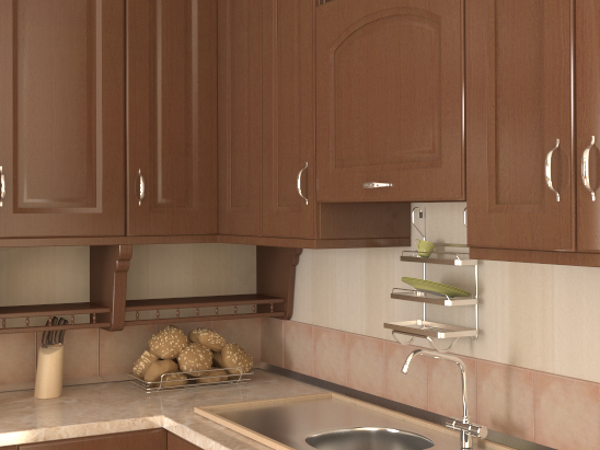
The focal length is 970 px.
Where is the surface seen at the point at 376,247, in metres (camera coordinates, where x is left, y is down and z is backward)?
(-0.22, 0.07, -2.81)

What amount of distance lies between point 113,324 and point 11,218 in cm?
46

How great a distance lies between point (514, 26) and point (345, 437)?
1140mm

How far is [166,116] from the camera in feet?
9.69

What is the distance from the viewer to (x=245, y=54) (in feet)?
9.41

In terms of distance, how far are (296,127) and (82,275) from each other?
3.18ft

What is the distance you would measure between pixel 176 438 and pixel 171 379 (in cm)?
46

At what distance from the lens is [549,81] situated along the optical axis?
69.5 inches

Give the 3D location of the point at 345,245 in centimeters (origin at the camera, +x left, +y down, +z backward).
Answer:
(-12, 5, -256)

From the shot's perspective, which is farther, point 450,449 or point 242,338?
point 242,338

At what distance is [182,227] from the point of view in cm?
298

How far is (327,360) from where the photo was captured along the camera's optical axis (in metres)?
3.04

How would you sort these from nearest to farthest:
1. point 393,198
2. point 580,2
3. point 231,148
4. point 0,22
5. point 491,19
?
1. point 580,2
2. point 491,19
3. point 393,198
4. point 0,22
5. point 231,148

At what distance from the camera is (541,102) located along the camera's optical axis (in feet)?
5.87

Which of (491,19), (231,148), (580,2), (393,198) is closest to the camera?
(580,2)

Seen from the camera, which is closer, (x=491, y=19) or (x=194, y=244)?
(x=491, y=19)

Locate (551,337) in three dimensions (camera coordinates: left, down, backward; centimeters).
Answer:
(-57, 25, -220)

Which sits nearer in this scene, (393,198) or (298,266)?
(393,198)

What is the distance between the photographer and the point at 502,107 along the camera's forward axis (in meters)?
1.89

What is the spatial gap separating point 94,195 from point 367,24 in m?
1.02

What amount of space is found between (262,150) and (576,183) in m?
1.22

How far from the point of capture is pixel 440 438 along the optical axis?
2.35 m

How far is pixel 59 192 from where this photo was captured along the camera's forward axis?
9.18ft
